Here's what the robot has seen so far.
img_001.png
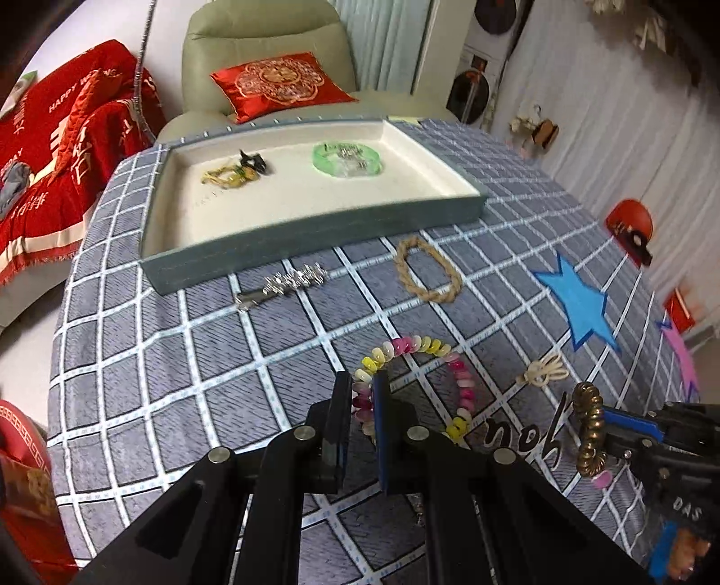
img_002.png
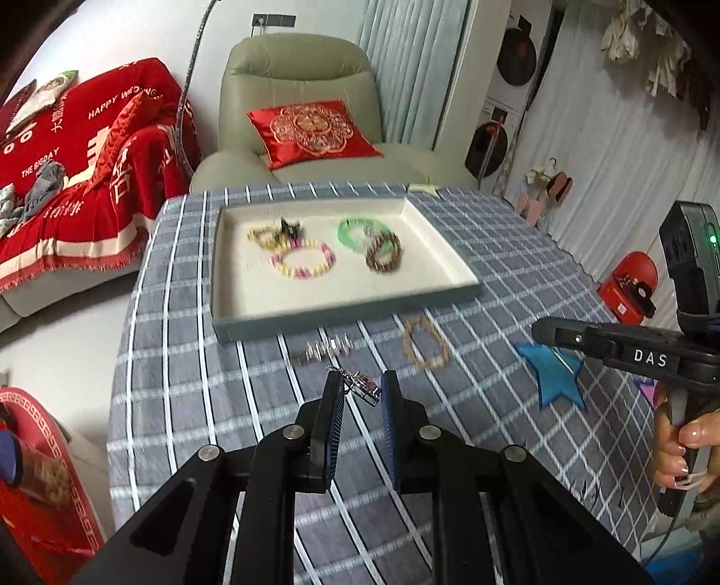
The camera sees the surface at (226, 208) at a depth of 33.3 centimetres.
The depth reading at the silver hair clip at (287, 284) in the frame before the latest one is 17.5 centimetres.
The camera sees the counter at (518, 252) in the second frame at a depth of 45.2 centimetres.
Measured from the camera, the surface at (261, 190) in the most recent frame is 44.2 centimetres away.
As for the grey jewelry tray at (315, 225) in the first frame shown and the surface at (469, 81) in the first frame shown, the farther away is the surface at (469, 81) in the first frame shown.
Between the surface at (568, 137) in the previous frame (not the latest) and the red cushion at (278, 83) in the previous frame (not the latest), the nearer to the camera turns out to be the red cushion at (278, 83) in the previous frame (not the latest).
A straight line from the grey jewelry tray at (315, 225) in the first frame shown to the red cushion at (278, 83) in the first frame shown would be 86.9 centimetres long.
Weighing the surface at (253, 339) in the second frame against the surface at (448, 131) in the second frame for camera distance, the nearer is the surface at (253, 339) in the second frame.
